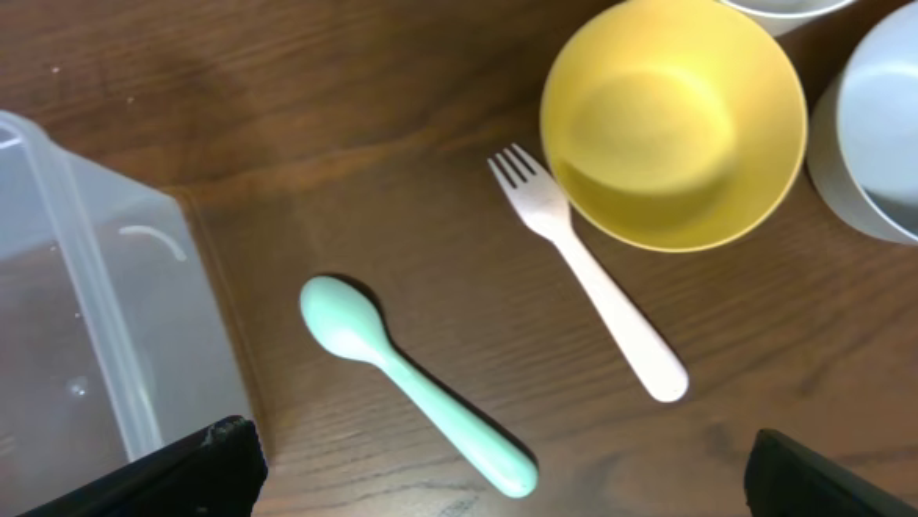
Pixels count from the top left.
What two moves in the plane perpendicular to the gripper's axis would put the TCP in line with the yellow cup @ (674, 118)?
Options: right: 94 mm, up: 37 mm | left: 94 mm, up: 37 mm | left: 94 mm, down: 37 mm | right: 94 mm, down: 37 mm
right: 94 mm, up: 37 mm
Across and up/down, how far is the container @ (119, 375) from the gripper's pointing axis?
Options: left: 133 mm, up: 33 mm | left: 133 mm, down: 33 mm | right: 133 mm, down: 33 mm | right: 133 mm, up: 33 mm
left: 133 mm, down: 33 mm
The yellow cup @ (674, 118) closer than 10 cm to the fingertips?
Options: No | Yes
No
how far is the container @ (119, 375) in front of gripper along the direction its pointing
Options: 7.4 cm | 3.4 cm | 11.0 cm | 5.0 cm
7.4 cm
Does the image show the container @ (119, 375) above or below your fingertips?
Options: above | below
above
